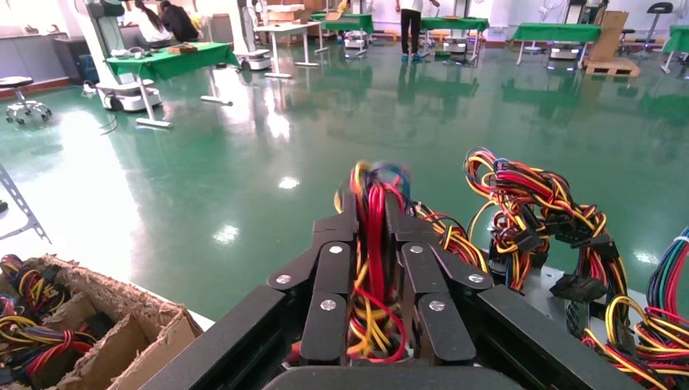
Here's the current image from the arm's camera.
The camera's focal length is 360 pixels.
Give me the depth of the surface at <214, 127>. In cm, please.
371

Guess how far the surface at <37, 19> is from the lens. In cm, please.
516

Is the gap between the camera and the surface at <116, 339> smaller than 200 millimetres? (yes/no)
no

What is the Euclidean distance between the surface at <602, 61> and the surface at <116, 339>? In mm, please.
7238

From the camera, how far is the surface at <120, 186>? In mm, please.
2663

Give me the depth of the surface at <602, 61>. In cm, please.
566

